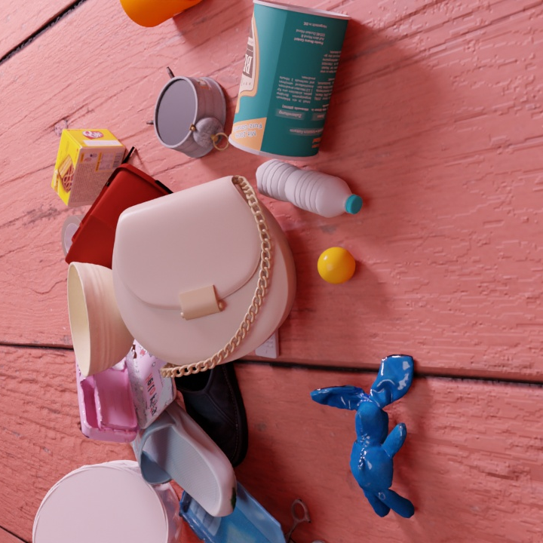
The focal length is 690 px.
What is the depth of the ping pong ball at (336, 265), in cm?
74.5
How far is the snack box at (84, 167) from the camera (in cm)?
108.3
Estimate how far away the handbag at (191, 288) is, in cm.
83.1
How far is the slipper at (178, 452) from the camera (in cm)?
90.8
